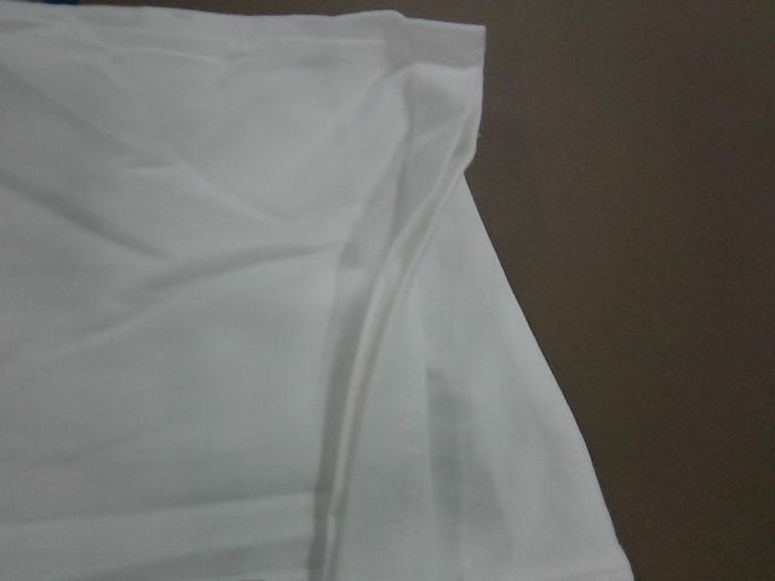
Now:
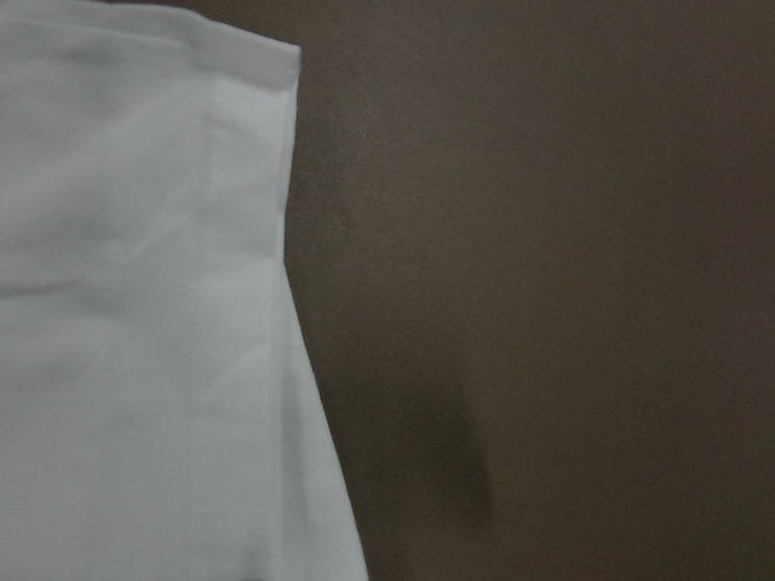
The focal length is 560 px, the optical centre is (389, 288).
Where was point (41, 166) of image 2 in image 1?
[292, 154]
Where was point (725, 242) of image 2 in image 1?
out of view
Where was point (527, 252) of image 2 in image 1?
[669, 194]
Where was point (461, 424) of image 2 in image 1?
[641, 341]
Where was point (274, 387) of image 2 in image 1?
[492, 318]
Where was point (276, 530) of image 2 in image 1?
[514, 432]
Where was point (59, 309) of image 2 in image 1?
[326, 265]
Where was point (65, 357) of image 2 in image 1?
[338, 303]
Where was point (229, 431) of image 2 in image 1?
[465, 355]
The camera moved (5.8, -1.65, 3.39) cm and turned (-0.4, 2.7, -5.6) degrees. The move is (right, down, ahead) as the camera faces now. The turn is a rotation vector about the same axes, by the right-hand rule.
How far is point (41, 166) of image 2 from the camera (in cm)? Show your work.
Same point in image 1: (292, 154)
Lens distortion: small
Without the rotation = (292, 154) rotated by (0.4, -2.7, 5.6) degrees = (278, 138)
Shift in x = 278 - 41 = 237 px
Pixels from centre = 278 - 389 = -111 px
Depth = (focal length * move right - pixels from centre * move ahead) / shift = (560 * 5.8 - (-111) * 3.39) / 237 = (3248 - (-376.29)) / 237 = 3624.29 / 237 = 15.3 cm
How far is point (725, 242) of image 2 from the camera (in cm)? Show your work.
Same point in image 1: out of view, so can't triangulate
Depth: about 24.1 cm
